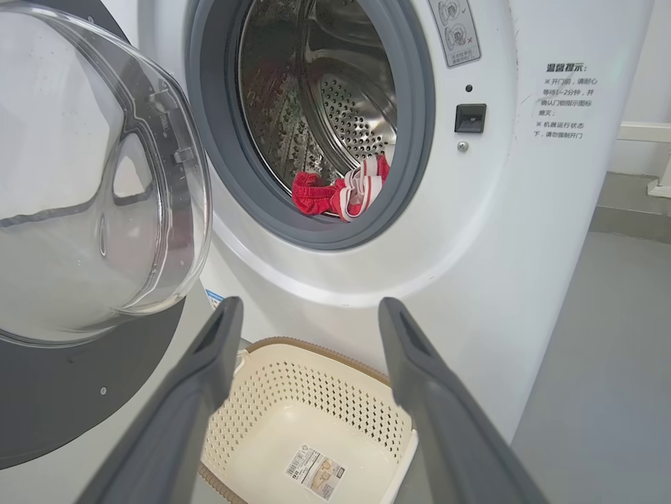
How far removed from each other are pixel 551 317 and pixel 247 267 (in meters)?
0.391

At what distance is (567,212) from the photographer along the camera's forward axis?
0.252 m

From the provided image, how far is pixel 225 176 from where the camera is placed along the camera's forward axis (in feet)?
1.544

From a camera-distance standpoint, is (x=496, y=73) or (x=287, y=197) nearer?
(x=496, y=73)

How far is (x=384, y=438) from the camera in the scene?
19.07 inches

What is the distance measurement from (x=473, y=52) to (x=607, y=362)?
584 millimetres

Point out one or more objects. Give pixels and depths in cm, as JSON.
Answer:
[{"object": "basket", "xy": [271, 449], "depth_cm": 50.8}]

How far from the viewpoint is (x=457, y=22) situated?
0.795 ft

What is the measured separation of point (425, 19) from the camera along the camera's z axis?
25.2cm

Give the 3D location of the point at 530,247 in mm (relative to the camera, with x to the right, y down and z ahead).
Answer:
(151, -3, 279)

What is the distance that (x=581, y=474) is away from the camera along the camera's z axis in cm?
45.3

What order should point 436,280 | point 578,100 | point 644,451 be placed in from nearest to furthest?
point 578,100
point 436,280
point 644,451

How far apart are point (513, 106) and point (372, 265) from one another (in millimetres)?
216

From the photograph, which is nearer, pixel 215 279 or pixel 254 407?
pixel 254 407

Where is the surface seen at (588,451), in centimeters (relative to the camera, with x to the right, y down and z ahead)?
(34.0, 26.9, 47.7)

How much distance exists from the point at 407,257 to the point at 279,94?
15.00 inches

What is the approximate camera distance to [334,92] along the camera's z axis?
2.036ft

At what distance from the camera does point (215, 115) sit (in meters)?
0.442
